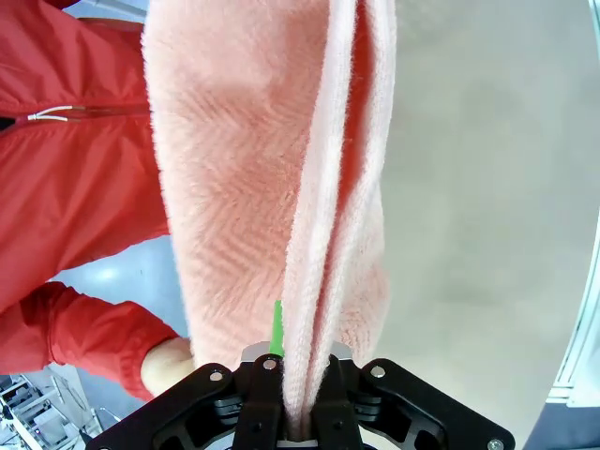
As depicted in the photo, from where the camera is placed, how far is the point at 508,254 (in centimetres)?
43.8

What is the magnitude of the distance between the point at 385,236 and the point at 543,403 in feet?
1.43

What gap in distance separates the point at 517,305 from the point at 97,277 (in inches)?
103.31

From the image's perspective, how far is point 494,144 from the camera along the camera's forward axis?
0.42 m

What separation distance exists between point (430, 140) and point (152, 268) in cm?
192.4

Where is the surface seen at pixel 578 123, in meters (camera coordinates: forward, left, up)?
(0.356, -0.406, 0.156)

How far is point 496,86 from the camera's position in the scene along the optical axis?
1.307 feet

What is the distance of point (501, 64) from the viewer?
0.39 m

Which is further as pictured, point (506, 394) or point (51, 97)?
point (506, 394)

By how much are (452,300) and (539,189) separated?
21.5cm

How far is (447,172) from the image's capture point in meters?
0.45

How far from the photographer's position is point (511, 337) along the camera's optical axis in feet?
1.49

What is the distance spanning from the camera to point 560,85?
14.01 inches

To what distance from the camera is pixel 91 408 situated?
114.66 inches

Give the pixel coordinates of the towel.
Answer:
[282,215]

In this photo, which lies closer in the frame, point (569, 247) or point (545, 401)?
point (569, 247)

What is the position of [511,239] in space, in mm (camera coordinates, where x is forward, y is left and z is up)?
(432, -311, -13)

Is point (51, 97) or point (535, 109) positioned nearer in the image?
point (51, 97)
